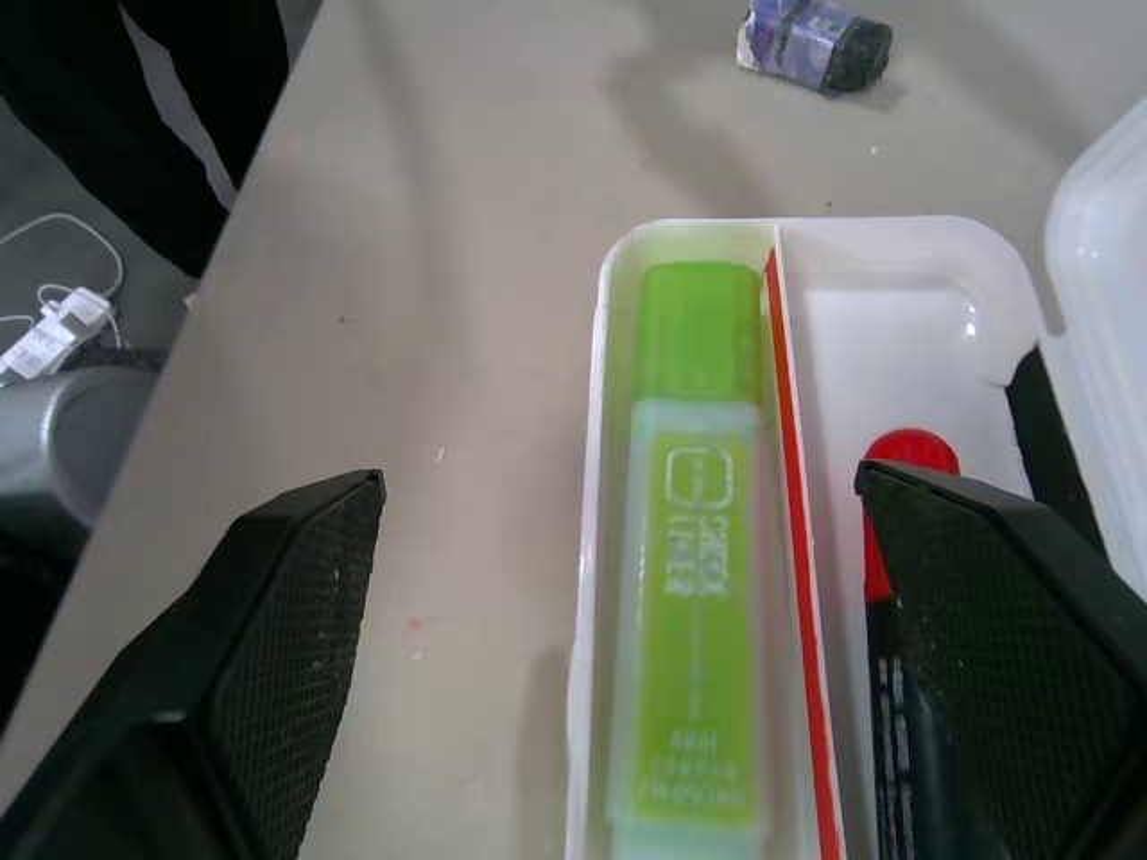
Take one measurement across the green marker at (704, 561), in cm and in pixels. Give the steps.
Actual size ~ 2.5 cm
Edge pixels: (624, 561), (758, 561)
Size in pixels = 758 - 624 = 134 px
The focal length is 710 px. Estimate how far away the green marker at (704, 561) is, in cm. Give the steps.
Depth = focal length * actual size / size in pixels = 710 * 2.5 / 134 = 13.2 cm
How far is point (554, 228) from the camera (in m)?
0.179
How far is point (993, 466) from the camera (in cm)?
14.5
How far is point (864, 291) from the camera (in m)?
0.166
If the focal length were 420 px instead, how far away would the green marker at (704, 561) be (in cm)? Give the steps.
Depth = focal length * actual size / size in pixels = 420 * 2.5 / 134 = 7.8 cm
